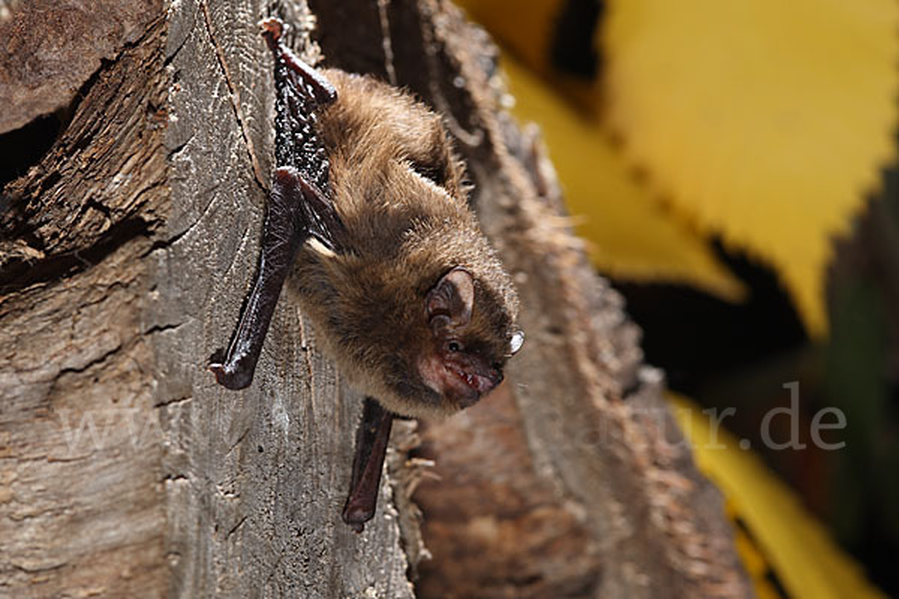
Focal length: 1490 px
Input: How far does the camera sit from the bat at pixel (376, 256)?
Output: 7.3 inches.
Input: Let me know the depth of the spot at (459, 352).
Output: 7.2 inches.
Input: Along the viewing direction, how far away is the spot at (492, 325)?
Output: 7.3 inches.
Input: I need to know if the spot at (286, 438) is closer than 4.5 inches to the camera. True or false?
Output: False.
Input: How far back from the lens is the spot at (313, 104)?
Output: 7.5 inches.
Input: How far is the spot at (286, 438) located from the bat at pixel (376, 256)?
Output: 1.0 inches.
